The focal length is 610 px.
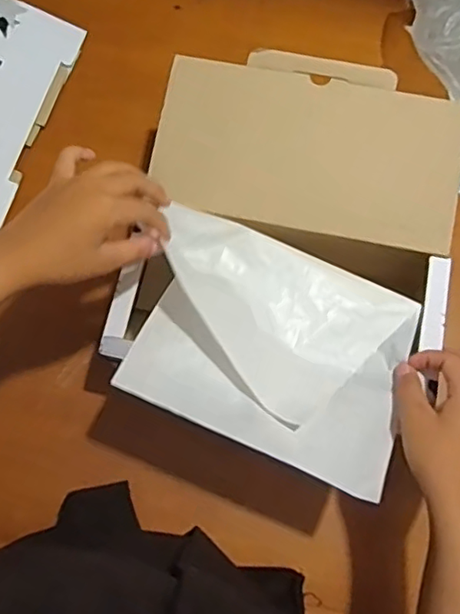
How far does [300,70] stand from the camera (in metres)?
0.553

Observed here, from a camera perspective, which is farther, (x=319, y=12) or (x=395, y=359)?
(x=319, y=12)

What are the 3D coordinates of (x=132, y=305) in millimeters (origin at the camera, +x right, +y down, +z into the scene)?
(-84, -3, 519)

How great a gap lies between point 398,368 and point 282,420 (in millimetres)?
113

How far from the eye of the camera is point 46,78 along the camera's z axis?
67.6cm

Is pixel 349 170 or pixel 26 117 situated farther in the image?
pixel 26 117

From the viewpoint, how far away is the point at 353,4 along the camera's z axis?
732mm

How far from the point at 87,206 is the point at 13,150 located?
0.294 meters

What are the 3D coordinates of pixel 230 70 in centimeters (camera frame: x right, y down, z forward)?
(0.0, -22.2, 55.2)

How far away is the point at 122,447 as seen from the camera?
1.959ft

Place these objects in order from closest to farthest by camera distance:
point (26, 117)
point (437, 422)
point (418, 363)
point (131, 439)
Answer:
point (437, 422) → point (418, 363) → point (131, 439) → point (26, 117)

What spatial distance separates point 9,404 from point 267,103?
0.382 m

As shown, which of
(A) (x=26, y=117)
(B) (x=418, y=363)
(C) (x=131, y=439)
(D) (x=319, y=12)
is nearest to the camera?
(B) (x=418, y=363)

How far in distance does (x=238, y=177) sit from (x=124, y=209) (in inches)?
5.94

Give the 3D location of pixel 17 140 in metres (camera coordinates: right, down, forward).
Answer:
(-0.239, -0.188, 0.658)

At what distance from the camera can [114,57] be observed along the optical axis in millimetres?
704

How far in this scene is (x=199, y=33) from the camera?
71.9cm

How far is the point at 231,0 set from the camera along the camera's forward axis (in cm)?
73.2

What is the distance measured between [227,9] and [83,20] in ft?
0.587

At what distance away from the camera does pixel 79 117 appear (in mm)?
678

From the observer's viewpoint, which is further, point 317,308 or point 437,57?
point 437,57

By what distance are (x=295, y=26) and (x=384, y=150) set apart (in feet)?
0.953

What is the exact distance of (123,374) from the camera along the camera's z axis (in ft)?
1.527
